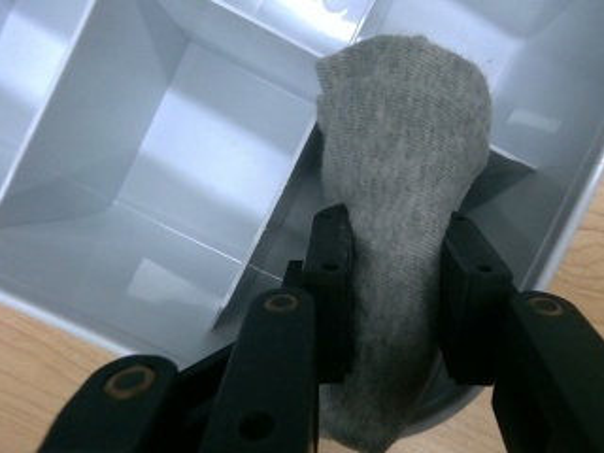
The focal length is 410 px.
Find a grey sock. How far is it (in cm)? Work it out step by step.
Location: (399, 178)
Edge pixels: (403, 36), (403, 425)
Span in pixels = 425 - 36 = 389 px
True span ≈ 8.2 cm
Distance = focal length * true span / span in pixels = 410 * 8.2 / 389 = 8.6 cm
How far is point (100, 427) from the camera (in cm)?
4.9
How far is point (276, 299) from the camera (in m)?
0.07
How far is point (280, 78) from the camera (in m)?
0.14
